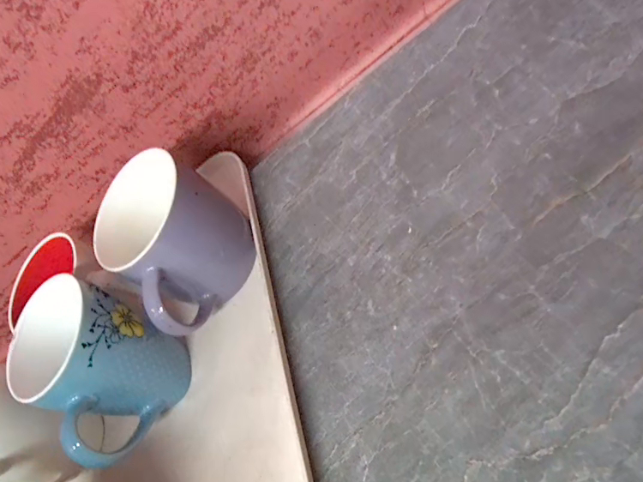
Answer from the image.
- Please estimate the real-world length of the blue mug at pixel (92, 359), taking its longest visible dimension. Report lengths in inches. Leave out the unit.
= 4.6
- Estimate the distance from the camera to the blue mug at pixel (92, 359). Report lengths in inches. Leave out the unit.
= 14.3
